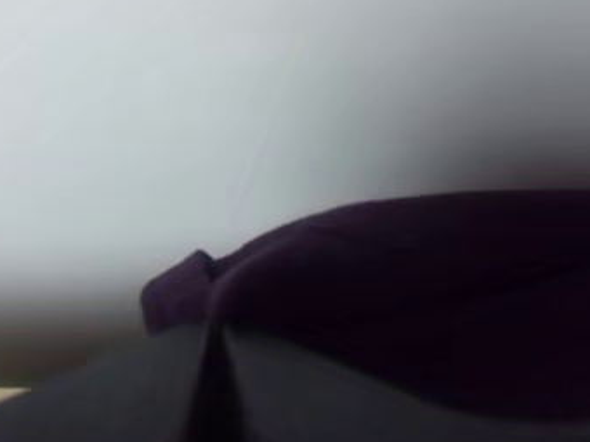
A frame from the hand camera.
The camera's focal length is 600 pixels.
nearer to lens (the spot at pixel [167, 392] / the spot at pixel [530, 122]) = The spot at pixel [167, 392]
the spot at pixel [167, 392]–the spot at pixel [58, 397] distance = 1.3 centimeters
depth to the spot at pixel [177, 392] = 6.6 centimeters
closer to camera (the spot at pixel [58, 397] vs the spot at pixel [127, 167]) = The spot at pixel [58, 397]
distance from camera to the spot at pixel [236, 151] = 28.4 centimeters
